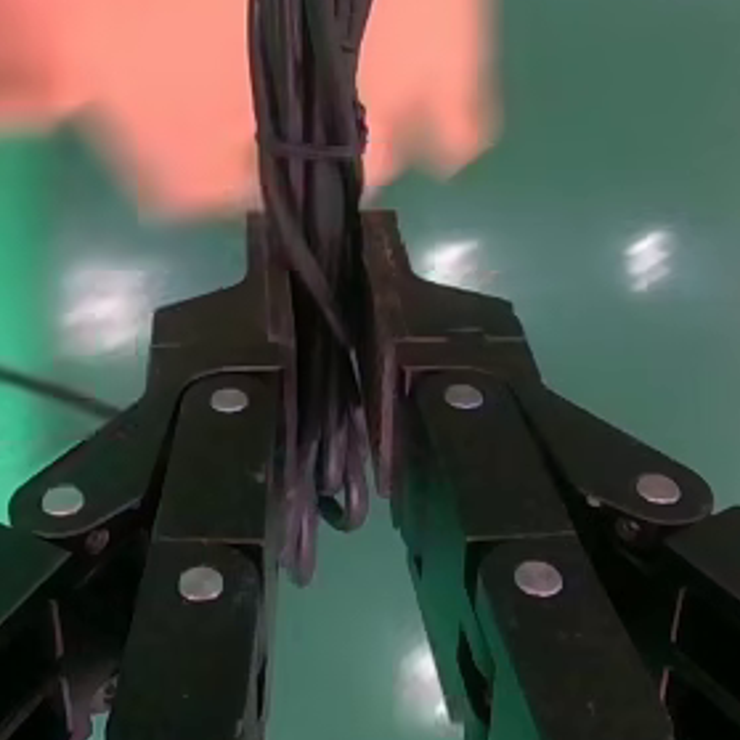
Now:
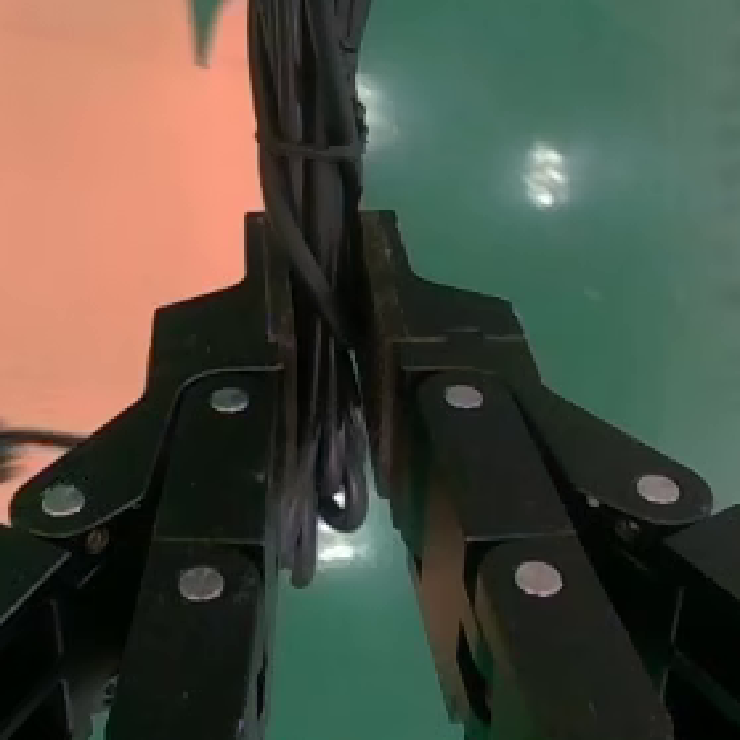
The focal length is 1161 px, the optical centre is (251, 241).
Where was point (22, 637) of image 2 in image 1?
on the gripper
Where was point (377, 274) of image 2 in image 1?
on the gripper
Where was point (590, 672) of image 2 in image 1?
on the gripper
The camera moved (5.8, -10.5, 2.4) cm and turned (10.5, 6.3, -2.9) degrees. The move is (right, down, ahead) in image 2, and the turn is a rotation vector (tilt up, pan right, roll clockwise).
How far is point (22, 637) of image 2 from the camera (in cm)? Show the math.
In image 1: it moves with the camera, so can't triangulate
Depth ≈ 8.9 cm
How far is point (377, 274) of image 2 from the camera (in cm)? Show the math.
In image 1: it moves with the camera, so can't triangulate
Depth ≈ 13.8 cm
